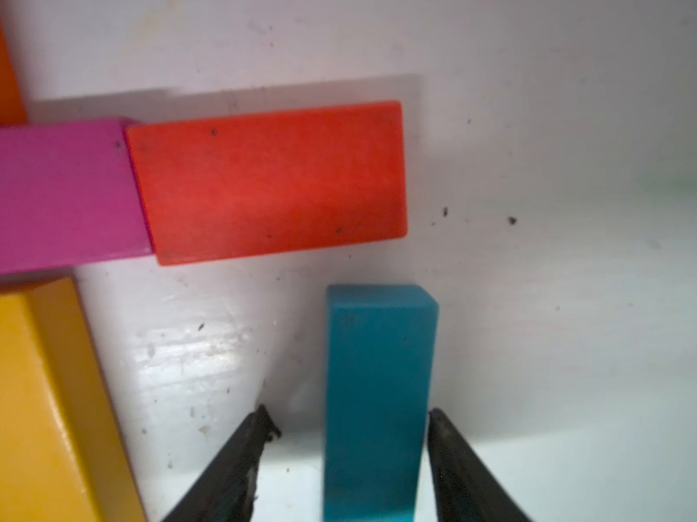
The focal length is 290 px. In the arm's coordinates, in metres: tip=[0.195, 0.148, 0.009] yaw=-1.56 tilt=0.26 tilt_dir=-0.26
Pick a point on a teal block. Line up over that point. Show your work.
Teal block: at (382, 319)
Spot straight below the gripper: (341, 426)
Offset right in the image ≈ 0.008 m
Offset up in the image ≈ 0.041 m
Image right, in the arm's axes = (cos(yaw), sin(yaw)) = (cos(-1.56), sin(-1.56)) = (0.011, -1.000)
Image up, in the arm's axes = (-sin(yaw), cos(yaw)) = (1.000, 0.011)
Move = offset right * image right + offset up * image up = 0.008 * (0.011, -1.000) + 0.041 * (1.000, 0.011) = (0.041, -0.008) m
New position = tip + move = (0.195, 0.148) + (0.041, -0.008) = (0.236, 0.140) m
Length of the move = sqrt(0.041^2 + (-0.008)^2) = 0.042 m
Lined up before moving (within 0.02 m)? 0.042 >= 0.02, so no
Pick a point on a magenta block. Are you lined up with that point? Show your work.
Magenta block: at (31, 198)
Spot straight below the gripper: (341, 426)
Offset right in the image ≈ -0.068 m
Offset up in the image ≈ 0.067 m
Image right, in the arm's axes = (cos(yaw), sin(yaw)) = (cos(-1.56), sin(-1.56)) = (0.011, -1.000)
Image up, in the arm's axes = (-sin(yaw), cos(yaw)) = (1.000, 0.011)
Move = offset right * image right + offset up * image up = -0.068 * (0.011, -1.000) + 0.067 * (1.000, 0.011) = (0.066, 0.069) m
New position = tip + move = (0.195, 0.148) + (0.066, 0.069) = (0.261, 0.217) m
Length of the move = sqrt(0.066^2 + 0.069^2) = 0.095 m
Lined up (within 0.02 m)? 0.095 >= 0.02, so no
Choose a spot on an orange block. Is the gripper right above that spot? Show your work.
Orange block: at (292, 180)
Spot straight below the gripper: (341, 426)
Offset right in the image ≈ -0.013 m
Offset up in the image ≈ 0.071 m
Image right, in the arm's axes = (cos(yaw), sin(yaw)) = (cos(-1.56), sin(-1.56)) = (0.011, -1.000)
Image up, in the arm's axes = (-sin(yaw), cos(yaw)) = (1.000, 0.011)
Move = offset right * image right + offset up * image up = -0.013 * (0.011, -1.000) + 0.071 * (1.000, 0.011) = (0.071, 0.014) m
New position = tip + move = (0.195, 0.148) + (0.071, 0.014) = (0.266, 0.162) m
Length of the move = sqrt(0.071^2 + 0.014^2) = 0.072 m
Lined up (within 0.02 m)? 0.072 >= 0.02, so no
